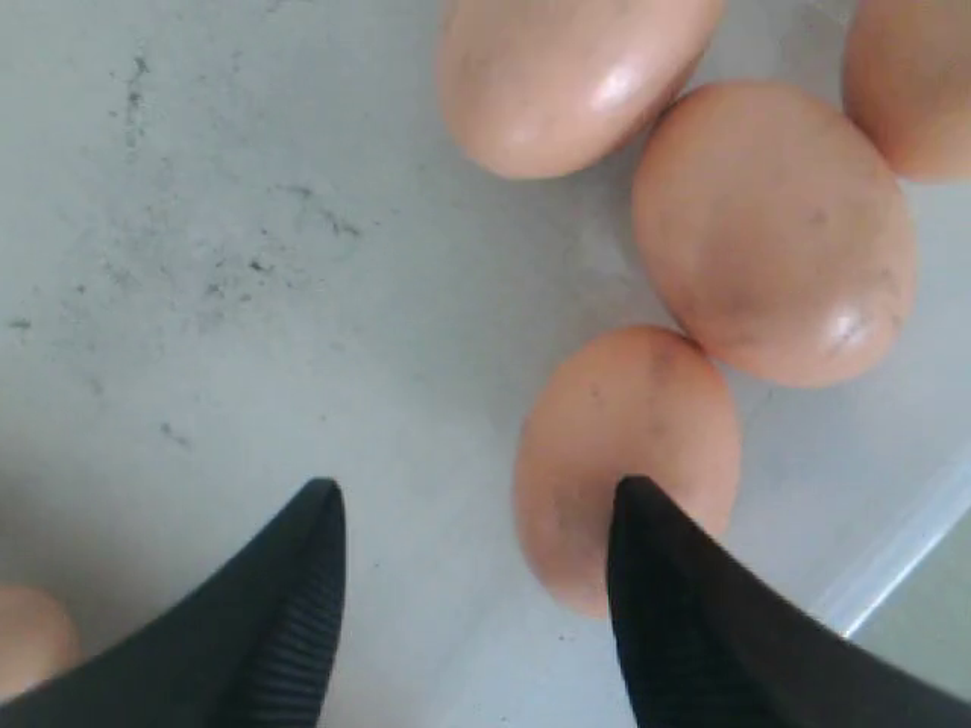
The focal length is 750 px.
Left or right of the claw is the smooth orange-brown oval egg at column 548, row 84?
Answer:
right
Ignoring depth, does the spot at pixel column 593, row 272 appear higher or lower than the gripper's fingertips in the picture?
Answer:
higher
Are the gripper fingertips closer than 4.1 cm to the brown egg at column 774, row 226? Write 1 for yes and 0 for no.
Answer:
0
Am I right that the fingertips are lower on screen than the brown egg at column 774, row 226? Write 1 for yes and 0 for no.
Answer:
1
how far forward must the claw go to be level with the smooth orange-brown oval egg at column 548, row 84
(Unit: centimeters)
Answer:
~2.5 cm
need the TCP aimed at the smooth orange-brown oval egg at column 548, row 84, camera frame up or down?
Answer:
up
